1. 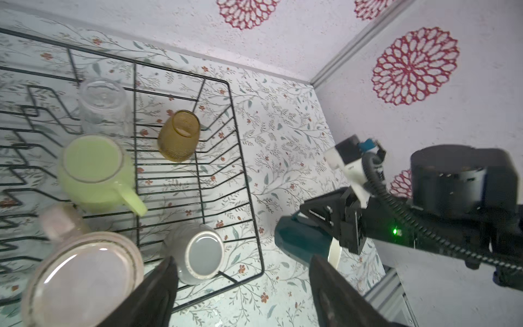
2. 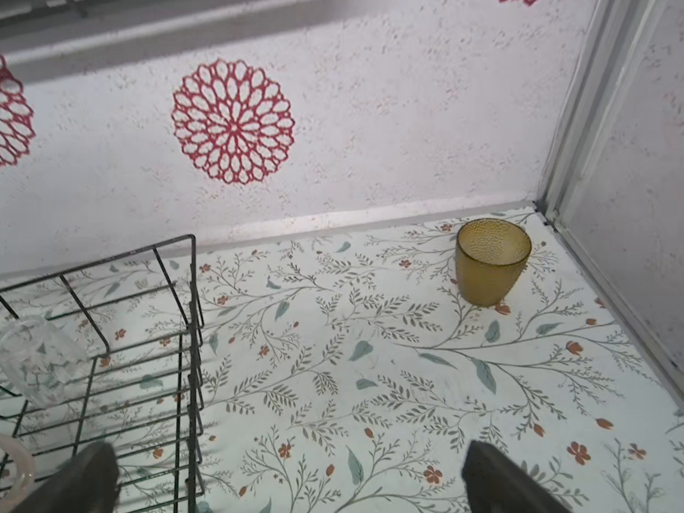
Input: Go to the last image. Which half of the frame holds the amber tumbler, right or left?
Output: right
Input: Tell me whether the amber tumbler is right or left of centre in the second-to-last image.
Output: left
